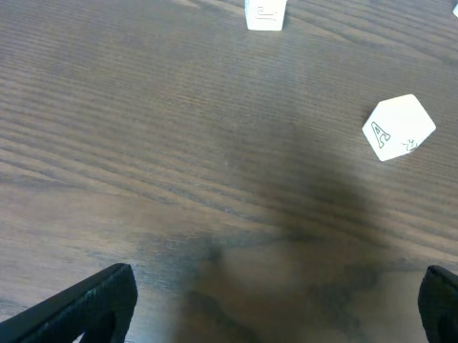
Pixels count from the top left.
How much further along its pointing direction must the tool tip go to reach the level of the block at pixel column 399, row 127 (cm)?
about 11.7 cm

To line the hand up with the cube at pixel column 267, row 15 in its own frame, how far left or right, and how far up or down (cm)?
left 0.6 cm, up 7.6 cm

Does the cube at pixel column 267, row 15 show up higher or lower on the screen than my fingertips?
higher

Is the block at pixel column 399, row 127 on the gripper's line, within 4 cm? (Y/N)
N

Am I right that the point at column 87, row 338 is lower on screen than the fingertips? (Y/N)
Y

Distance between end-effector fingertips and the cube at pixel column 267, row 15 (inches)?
about 8.9 in

